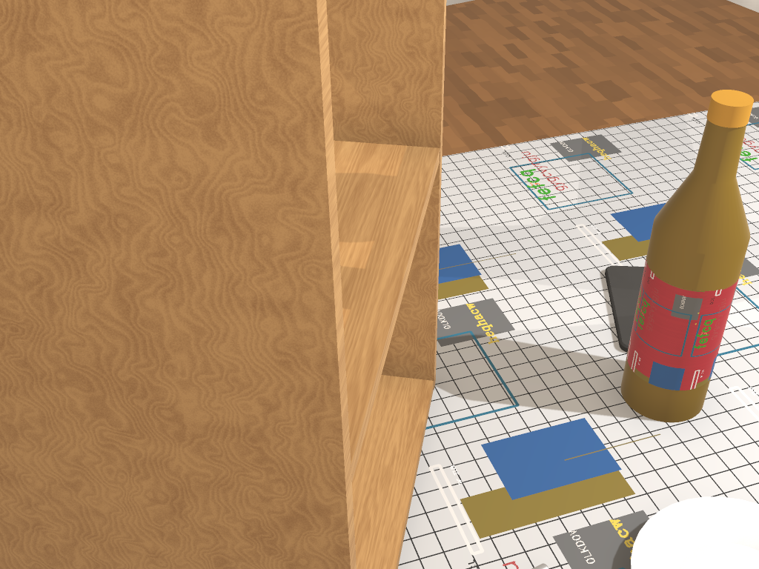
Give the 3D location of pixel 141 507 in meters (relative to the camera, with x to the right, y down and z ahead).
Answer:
(-0.123, 0.115, 0.454)

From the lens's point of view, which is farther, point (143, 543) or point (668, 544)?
point (668, 544)

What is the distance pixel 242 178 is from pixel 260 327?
71 mm

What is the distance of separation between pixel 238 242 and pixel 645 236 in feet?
2.624

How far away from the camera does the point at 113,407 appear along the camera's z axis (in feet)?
1.350

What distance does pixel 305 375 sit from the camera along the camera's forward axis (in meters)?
0.376

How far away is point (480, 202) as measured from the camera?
1.116m

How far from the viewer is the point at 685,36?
12.623 ft

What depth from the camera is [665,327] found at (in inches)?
29.34

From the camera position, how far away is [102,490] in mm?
451

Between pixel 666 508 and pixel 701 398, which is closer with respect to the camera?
pixel 666 508

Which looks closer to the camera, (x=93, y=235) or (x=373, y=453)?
(x=93, y=235)

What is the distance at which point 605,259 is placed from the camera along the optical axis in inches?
39.77

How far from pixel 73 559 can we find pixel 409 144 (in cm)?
38.3

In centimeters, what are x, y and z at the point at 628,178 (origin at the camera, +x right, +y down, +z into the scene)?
(32.7, -13.9, 115.8)

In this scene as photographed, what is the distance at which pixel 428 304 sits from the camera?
781mm

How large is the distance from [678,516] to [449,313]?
1.066ft
